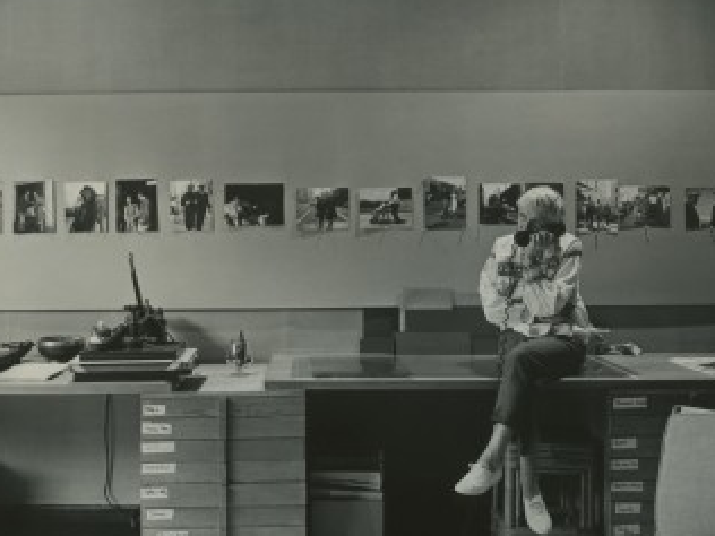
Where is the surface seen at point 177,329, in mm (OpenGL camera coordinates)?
(-817, -278, -4388)

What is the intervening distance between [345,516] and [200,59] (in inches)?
82.6

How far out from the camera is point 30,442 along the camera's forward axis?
14.4 ft

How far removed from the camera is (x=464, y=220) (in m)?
4.45

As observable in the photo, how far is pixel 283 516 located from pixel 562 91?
226 centimetres

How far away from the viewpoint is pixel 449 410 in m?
4.47

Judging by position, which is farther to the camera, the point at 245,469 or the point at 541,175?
the point at 541,175

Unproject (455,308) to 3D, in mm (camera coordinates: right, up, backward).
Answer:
(435, -181, -4407)

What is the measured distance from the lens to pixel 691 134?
4.54 m

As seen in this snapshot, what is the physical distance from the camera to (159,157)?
14.3 ft

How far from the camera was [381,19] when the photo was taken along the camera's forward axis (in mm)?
4437

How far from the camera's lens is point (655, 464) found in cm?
384

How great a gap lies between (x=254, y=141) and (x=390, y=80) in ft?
2.21

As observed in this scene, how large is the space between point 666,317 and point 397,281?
1.24 metres

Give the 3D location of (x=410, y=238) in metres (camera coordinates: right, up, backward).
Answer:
(0.24, 0.13, -4.44)

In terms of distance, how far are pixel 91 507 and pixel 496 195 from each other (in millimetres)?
2324

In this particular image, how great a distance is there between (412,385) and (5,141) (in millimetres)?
2160

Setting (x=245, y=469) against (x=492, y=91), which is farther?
(x=492, y=91)

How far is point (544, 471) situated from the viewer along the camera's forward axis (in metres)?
3.91

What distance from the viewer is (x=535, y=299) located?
3.99 meters
